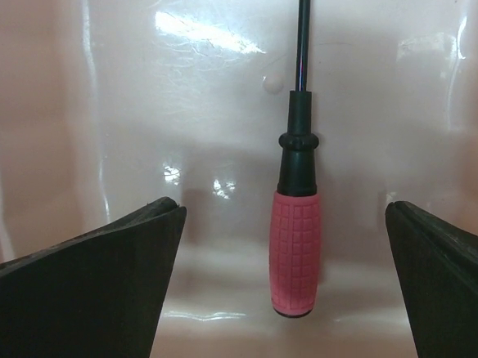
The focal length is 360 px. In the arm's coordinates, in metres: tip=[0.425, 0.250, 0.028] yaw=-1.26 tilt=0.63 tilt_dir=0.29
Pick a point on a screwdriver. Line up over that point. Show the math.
Screwdriver: pixel (295, 248)
Going straight down, the gripper lands at: (283, 204)
Gap right in the picture: about 0.005 m
Gap up in the picture: about -0.016 m
Picture right, in the arm's axes = (cos(yaw), sin(yaw)) = (cos(-1.26), sin(-1.26)) = (0.306, -0.952)
Picture up, in the arm's axes = (-sin(yaw), cos(yaw)) = (0.952, 0.306)
Move = gap right * picture right + gap up * picture up = 0.005 * (0.306, -0.952) + (-0.016) * (0.952, 0.306) = (-0.014, -0.010) m
New position = tip + move = (0.425, 0.250) + (-0.014, -0.010) = (0.411, 0.240) m
Length of the move = sqrt((-0.014)^2 + (-0.010)^2) = 0.017 m
Lined up before the move (within 0.02 m)? 0.017 < 0.02, so yes
